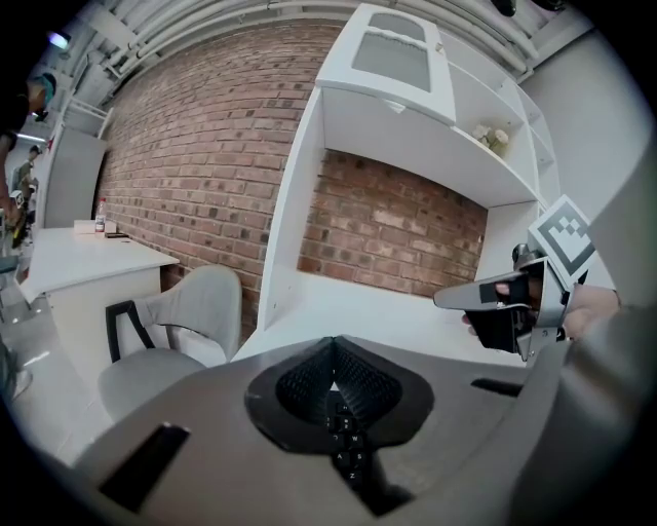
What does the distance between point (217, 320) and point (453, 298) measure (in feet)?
2.20

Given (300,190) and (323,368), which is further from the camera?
(300,190)

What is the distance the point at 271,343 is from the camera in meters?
0.26

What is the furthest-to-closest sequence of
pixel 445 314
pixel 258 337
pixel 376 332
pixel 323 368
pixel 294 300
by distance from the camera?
pixel 445 314
pixel 294 300
pixel 376 332
pixel 258 337
pixel 323 368

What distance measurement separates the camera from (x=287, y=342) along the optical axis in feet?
0.88

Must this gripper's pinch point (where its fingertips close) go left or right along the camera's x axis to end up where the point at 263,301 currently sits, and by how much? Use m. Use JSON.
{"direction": "left", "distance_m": 0.130}

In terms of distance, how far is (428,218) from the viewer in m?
0.55

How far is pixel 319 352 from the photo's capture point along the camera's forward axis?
0.09 m

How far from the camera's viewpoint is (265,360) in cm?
7.4

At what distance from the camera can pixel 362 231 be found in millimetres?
558

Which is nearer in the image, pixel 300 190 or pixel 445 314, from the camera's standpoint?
pixel 300 190

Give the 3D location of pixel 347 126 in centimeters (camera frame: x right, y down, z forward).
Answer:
(4.8, -35.3, 33.0)

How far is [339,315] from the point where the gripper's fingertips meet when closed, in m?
0.34

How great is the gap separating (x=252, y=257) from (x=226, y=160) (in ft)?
1.43

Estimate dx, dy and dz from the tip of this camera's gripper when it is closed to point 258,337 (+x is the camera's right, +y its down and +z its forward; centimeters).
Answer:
(-14.1, 9.0, 14.9)

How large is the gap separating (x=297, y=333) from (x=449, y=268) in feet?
2.15

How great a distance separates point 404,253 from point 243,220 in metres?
0.64

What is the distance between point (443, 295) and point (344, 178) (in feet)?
1.72

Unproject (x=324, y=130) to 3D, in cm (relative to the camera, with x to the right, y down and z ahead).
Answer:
(-1.2, -37.1, 36.5)

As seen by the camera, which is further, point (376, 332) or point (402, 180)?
point (402, 180)

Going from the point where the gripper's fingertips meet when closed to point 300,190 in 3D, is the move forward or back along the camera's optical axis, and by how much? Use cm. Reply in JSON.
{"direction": "forward", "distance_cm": 20.7}

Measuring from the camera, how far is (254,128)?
50.2 centimetres

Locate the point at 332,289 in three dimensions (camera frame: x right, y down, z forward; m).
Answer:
(0.009, 0.092, 0.505)

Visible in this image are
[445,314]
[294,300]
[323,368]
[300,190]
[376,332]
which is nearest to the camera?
[323,368]

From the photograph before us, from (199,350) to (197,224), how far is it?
0.54 m

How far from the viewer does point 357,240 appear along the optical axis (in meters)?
0.56

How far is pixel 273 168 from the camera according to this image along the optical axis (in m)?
0.53
